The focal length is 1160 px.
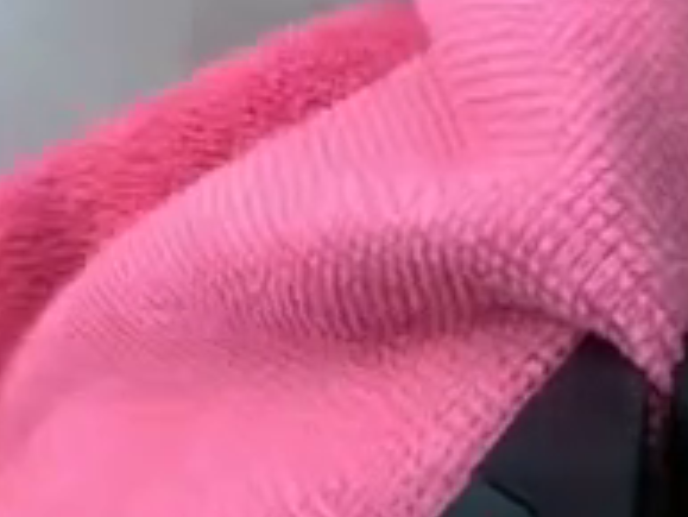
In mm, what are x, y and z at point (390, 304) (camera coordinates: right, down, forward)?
(5, 4, 108)

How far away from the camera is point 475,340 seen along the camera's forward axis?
0.10 metres

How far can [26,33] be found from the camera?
0.751 ft

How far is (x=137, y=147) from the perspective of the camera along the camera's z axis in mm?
192

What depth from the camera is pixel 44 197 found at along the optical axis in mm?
194

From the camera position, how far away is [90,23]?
22.8 centimetres

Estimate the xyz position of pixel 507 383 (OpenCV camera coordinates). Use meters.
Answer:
(0.014, 0.011, 0.099)

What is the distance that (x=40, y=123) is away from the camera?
22.4 cm

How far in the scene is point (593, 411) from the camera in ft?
0.28

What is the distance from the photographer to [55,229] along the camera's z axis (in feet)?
0.63

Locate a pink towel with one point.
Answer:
(468, 287)
